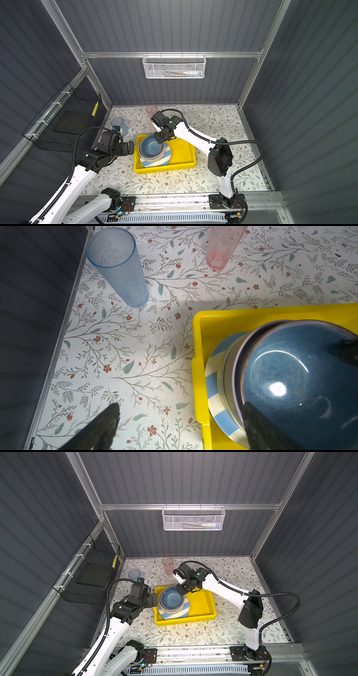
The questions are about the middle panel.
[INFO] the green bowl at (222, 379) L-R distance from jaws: right by 6.4 cm
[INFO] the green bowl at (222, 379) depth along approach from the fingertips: 7.3 cm
